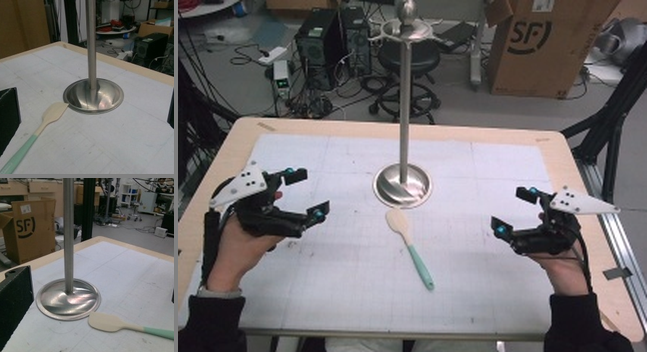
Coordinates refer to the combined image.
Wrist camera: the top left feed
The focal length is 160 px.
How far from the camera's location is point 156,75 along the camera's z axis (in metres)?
0.457

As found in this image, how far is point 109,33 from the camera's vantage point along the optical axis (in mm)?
2783

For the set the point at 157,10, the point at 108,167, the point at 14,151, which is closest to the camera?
the point at 108,167

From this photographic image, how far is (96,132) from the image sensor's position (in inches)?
11.37

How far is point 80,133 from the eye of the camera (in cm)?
28.7

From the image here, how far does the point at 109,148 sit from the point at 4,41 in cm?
196.5

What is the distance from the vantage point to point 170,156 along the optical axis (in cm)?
24.5

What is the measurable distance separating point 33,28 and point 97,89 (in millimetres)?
1914

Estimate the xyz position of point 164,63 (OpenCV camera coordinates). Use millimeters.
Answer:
(785, -241, 1661)

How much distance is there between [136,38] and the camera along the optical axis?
1682 mm

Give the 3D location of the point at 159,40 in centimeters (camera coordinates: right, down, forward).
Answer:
(71.4, -45.9, 161.3)

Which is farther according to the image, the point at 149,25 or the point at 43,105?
the point at 149,25

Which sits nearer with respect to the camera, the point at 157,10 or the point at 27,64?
the point at 27,64

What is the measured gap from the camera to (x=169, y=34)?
2.138m

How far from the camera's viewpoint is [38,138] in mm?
282

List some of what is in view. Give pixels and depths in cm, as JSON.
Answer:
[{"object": "spatula", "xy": [43, 127], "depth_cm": 30.3}]

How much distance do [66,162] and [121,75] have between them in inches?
11.72

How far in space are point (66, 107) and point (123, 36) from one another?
9.139 feet
